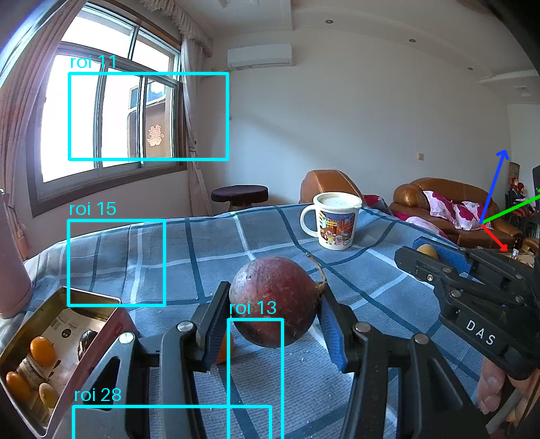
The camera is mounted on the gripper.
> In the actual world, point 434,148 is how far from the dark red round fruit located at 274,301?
10.5 feet
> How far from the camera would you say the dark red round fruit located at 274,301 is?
0.3 feet
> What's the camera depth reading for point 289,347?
0.6 feet
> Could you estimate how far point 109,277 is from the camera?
0.9 feet
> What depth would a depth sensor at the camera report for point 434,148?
6.7 feet
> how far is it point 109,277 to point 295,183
7.8 feet
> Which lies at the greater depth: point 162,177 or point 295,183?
point 295,183
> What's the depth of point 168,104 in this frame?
6.0 feet
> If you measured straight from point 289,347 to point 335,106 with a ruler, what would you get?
8.6 feet
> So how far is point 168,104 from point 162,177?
3.0 feet
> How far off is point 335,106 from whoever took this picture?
6.8 feet
